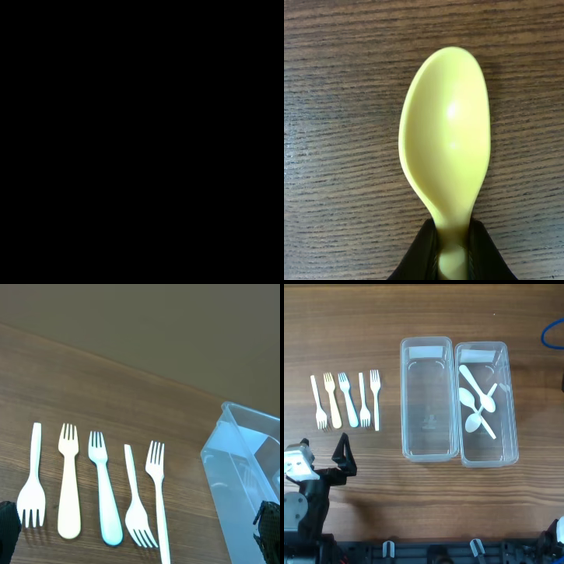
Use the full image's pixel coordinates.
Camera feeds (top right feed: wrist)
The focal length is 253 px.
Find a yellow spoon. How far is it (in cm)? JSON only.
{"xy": [443, 132], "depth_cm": 8.8}
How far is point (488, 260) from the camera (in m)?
0.063
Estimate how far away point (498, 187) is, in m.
0.097
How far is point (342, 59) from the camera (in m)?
0.092
